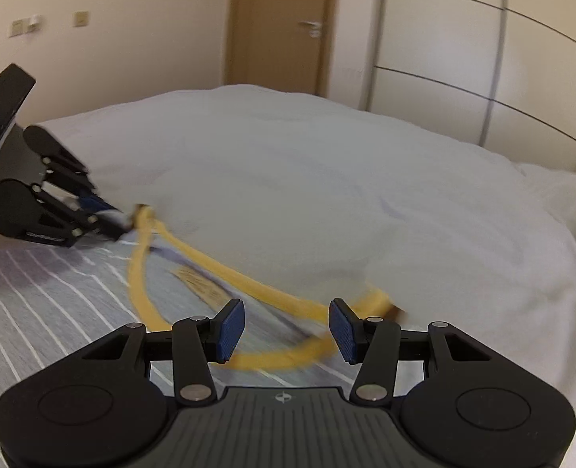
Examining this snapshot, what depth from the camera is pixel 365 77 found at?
1618 millimetres

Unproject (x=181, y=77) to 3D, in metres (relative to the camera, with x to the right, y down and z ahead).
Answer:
(-0.733, -1.089, 1.742)

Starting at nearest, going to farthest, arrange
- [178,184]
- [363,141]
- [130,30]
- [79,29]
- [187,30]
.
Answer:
[178,184]
[363,141]
[79,29]
[130,30]
[187,30]

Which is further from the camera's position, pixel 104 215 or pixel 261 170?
pixel 261 170

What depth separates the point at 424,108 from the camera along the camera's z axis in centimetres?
153.7

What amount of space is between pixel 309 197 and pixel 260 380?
207 millimetres

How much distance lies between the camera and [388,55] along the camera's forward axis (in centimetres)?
149.8

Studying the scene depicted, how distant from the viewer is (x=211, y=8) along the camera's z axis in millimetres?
1647

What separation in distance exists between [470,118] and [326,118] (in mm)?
1415

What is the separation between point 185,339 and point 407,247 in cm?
22.6

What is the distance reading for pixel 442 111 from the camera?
148.3 centimetres

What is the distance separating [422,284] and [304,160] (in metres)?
0.214

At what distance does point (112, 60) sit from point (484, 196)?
1.850 metres

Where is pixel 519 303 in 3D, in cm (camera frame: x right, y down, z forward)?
(20.3, 6.0, 19.4)

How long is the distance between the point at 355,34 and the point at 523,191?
1.628 metres

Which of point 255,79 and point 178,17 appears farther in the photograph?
point 255,79

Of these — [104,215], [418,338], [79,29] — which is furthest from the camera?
[79,29]

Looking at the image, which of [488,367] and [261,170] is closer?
[488,367]

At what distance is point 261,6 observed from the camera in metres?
1.684

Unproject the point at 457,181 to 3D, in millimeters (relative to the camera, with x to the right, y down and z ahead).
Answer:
(248, -78, 375)

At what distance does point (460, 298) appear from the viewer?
0.669ft

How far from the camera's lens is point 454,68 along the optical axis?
132.6cm

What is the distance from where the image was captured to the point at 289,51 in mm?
1759
